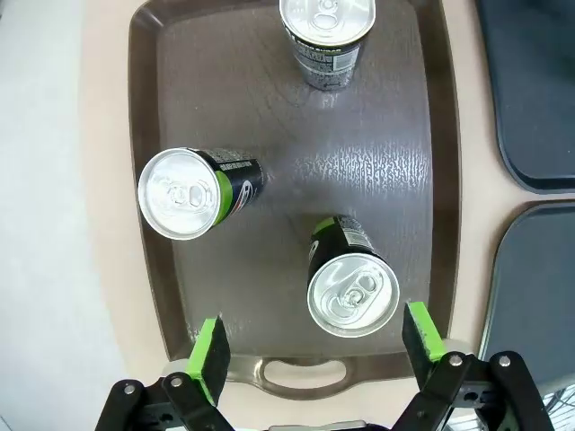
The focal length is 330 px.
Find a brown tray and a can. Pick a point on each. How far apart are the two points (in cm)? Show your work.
Brown tray: pixel (368, 152), depth: about 27.3 cm
Can: pixel (190, 189), depth: about 17.4 cm
Offset in the image plane: about 13.1 cm
Depth offset = 27.3 - 17.4 = 9.9 cm
Total distance = sqrt(offset in the image plane^2 + depth offset^2) = sqrt(13.1^2 + 9.9^2) = 16.4 cm
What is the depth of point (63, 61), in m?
0.29
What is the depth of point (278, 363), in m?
0.33
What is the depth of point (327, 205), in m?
0.29
